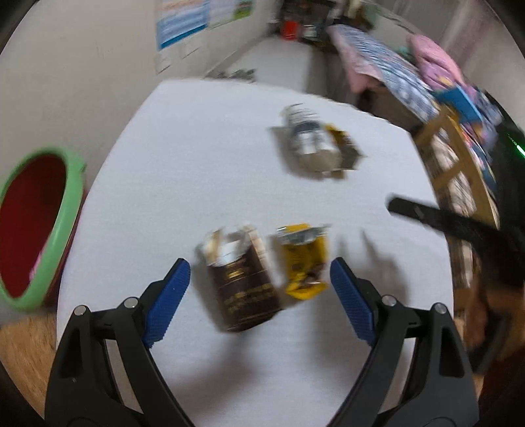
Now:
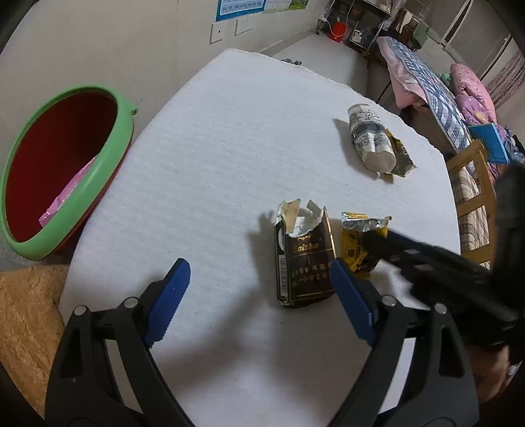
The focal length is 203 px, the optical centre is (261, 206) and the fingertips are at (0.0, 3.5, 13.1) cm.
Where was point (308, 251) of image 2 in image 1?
[241, 276]
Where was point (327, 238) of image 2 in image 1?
[260, 260]
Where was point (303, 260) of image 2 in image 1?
[237, 285]
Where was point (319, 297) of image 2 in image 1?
[264, 318]
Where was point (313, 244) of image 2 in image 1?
[244, 269]
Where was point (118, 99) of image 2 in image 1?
[66, 159]
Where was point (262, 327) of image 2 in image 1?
[217, 351]
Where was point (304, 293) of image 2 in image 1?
[247, 316]
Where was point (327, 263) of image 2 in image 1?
[263, 284]
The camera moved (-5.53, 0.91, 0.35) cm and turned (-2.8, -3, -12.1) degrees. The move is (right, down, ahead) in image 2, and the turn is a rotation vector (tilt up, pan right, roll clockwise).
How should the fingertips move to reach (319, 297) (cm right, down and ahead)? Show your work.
Match in image 1: (264, 318)
Lens distortion: too large to triangulate
Depth ~ 14.3 cm
Right of the camera ~ 4.6 cm
Down from the camera ~ 7.1 cm
From the fingertips = (right, down, depth) - fingertips = (4.6, 7.1, 14.3) - (0.0, 3.5, 13.1) = (4.6, 3.6, 1.2) cm
Between the fingers? no
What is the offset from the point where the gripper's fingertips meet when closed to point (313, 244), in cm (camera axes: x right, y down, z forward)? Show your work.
Match in image 1: (244, 269)
Lens distortion: small
Corrected for the turn = (244, 269) rotated by (2.8, 3, 12.1) degrees = (243, 254)
Shift in x = 243 - 313 = -70 px
Pixels from centre = 243 - 261 = -18 px
Depth = (focal length * move right - pixels from centre * move ahead) / shift = (203 * (-5.53) - (-18) * 0.35) / (-70) = (-1122.59 - (-6.3)) / (-70) = -1116.29 / (-70) = 15.9 cm
Right of the camera ~ 4.3 cm
Down from the camera ~ 3.1 cm
From the fingertips = (right, down, depth) - fingertips = (4.3, 3.1, 15.9) - (0.0, 3.5, 13.1) = (4.3, -0.4, 2.8) cm
Between the fingers? no
